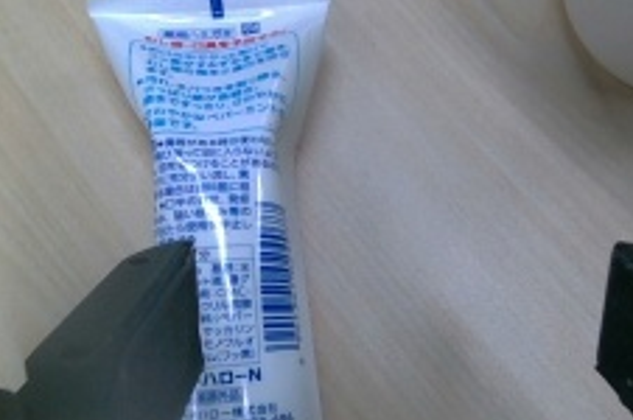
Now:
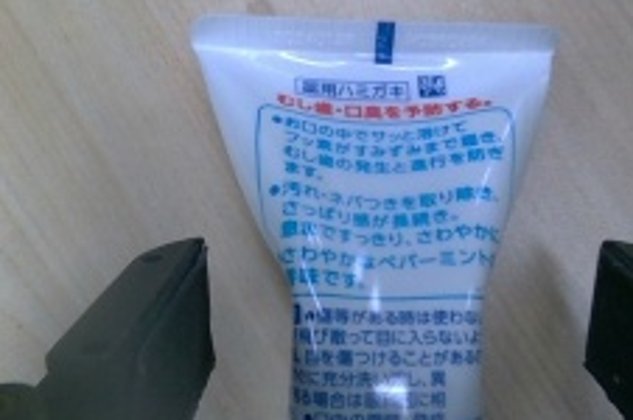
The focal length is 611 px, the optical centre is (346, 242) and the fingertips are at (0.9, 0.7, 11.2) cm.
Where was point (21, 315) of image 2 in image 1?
out of view
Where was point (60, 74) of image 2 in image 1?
[1, 55]
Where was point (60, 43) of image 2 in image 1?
[1, 35]
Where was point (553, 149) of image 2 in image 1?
[350, 76]
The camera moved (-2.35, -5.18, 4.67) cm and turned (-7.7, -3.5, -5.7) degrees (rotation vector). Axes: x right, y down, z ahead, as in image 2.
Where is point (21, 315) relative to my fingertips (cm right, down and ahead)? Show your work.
In image 1: out of view, so can't triangulate
Estimated depth ≈ 12.2 cm
Right of the camera = (x − centre x) × depth ÷ focal length = (21 − 346) × 12.2 ÷ 611 = -6.5 cm
Down from the camera = (y − centre y) × depth ÷ focal length = (315 − 242) × 12.2 ÷ 611 = 1.5 cm
From the fingertips = (right, down, depth) − fingertips = (-6.5, 1.5, 12.2) − (0.9, 0.7, 11.2) = (-7.4, 0.8, 1.0) cm
Is that point where the fingertips would close? no
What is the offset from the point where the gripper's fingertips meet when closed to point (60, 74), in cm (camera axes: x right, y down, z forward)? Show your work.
In image 1: (1, 55)
Lens distortion: small
With the camera's turn undone = (1, 55) rotated by (7.7, 3.5, 5.7) degrees = (56, -65)
Disparity in y = -65 − 74 = -139 px
Pixels from centre = -65 − 242 = -307 px
Depth = (focal length × move down − pixels from centre × move ahead) ÷ disparity = (611 × (-5.18) − (-307) × 4.67) ÷ (-139) = (-3164.98 − (-1433.69)) ÷ (-139) = -1731.29 ÷ (-139) = 12.5 cm
Right of the camera = (x − centre x) × depth ÷ focal length = (60 − 346) × 12.5 ÷ 611 = -5.9 cm
Down from the camera = (y − centre y) × depth ÷ focal length = (74 − 242) × 12.5 ÷ 611 = -3.4 cm
From the fingertips = (right, down, depth) − fingertips = (-5.9, -3.4, 12.5) − (0.9, 0.7, 11.2) = (-6.8, -4.1, 1.3) cm
Is that point where the fingertips would close? no
